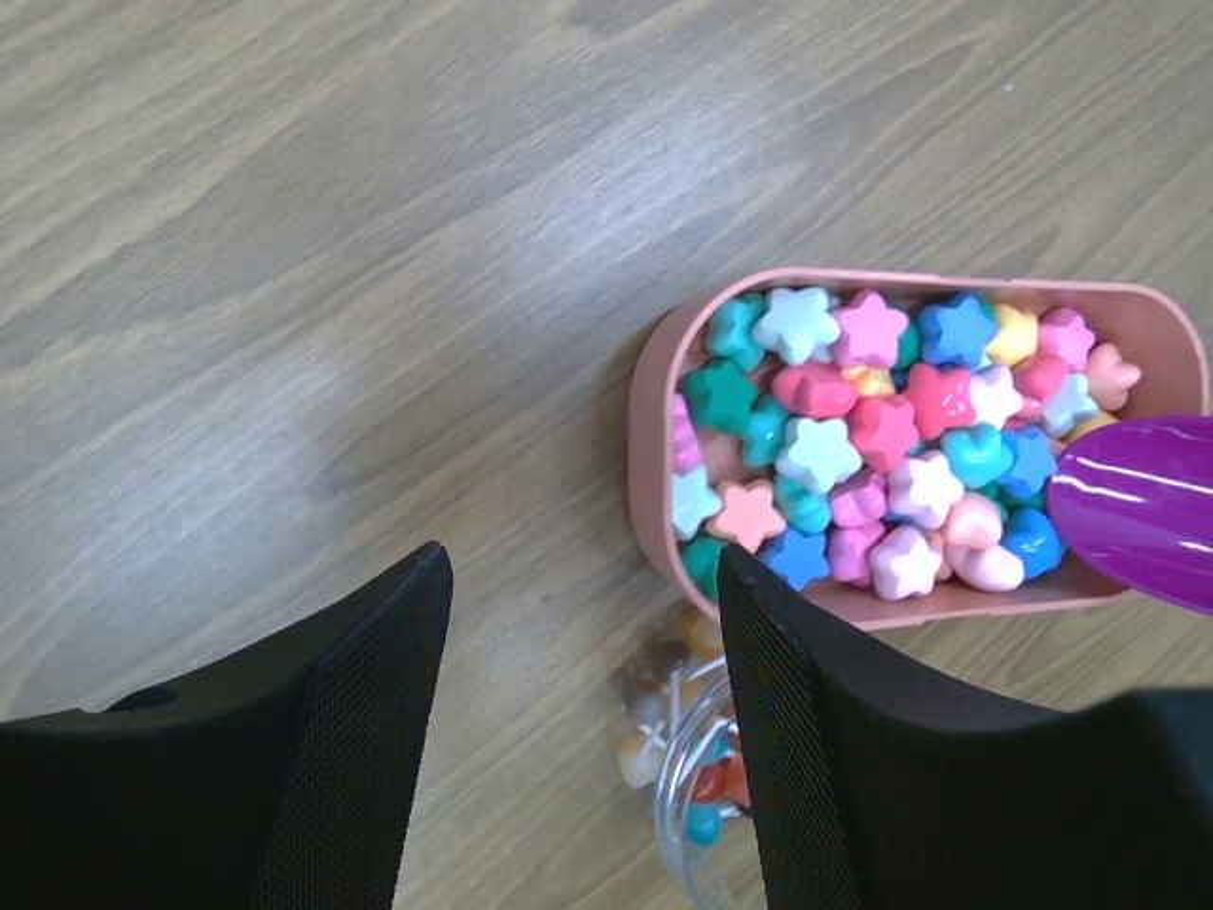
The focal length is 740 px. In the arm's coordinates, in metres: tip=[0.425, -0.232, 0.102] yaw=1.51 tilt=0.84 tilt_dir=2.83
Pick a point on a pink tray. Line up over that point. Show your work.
Pink tray: at (1130, 317)
Spot straight below the gripper: (519, 508)
Offset right in the image ~ 0.200 m
Offset up in the image ~ 0.061 m
Image right, in the arm's axes = (cos(yaw), sin(yaw)) = (cos(1.51), sin(1.51)) = (0.061, 0.998)
Image up, in the arm's axes = (-sin(yaw), cos(yaw)) = (-0.998, 0.061)
Move = offset right * image right + offset up * image up = 0.200 * (0.061, 0.998) + 0.061 * (-0.998, 0.061) = (-0.049, 0.203) m
New position = tip + move = (0.425, -0.232) + (-0.049, 0.203) = (0.376, -0.029) m
Distance to move = sqrt((-0.049)**2 + 0.203**2) = 0.209 m
Already lined up (within 0.02 m)? 0.209 >= 0.02, so no
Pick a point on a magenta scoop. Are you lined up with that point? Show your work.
Magenta scoop: at (1130, 491)
Spot straight below the gripper: (519, 508)
Offset right in the image ~ 0.178 m
Offset up in the image ~ 0.006 m
Image right, in the arm's axes = (cos(yaw), sin(yaw)) = (cos(1.51), sin(1.51)) = (0.061, 0.998)
Image up, in the arm's axes = (-sin(yaw), cos(yaw)) = (-0.998, 0.061)
Move = offset right * image right + offset up * image up = 0.178 * (0.061, 0.998) + 0.006 * (-0.998, 0.061) = (0.005, 0.178) m
New position = tip + move = (0.425, -0.232) + (0.005, 0.178) = (0.430, -0.054) m
Distance to move = sqrt(0.005**2 + 0.178**2) = 0.178 m
Lined up (within 0.02 m)? 0.178 >= 0.02, so no
